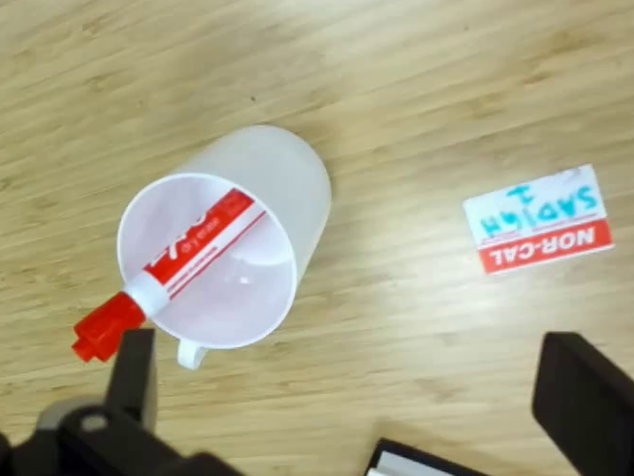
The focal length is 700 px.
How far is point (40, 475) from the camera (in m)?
0.111
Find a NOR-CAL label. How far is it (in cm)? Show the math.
Pixel: (539, 221)
Endpoints: (527, 182), (549, 261)
Apparent size = sqrt((549 - 527)^2 + (261 - 182)^2) = 82 px
Actual size ≈ 3.8 cm
Distance = focal length * actual size / apparent size = 700 * 3.8 / 82 = 32.4 cm
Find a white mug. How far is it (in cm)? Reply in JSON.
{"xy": [234, 304], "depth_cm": 29.0}
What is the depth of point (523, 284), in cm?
31.7
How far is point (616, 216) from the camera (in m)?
0.291
